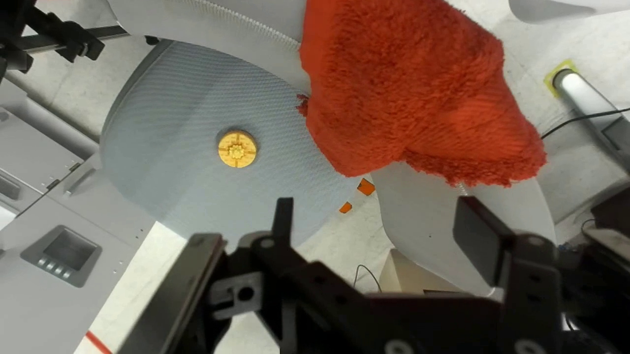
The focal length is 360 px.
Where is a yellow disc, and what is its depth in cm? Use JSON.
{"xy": [237, 144], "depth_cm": 67.1}
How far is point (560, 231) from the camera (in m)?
1.31
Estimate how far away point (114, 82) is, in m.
1.04
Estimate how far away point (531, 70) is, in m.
1.05
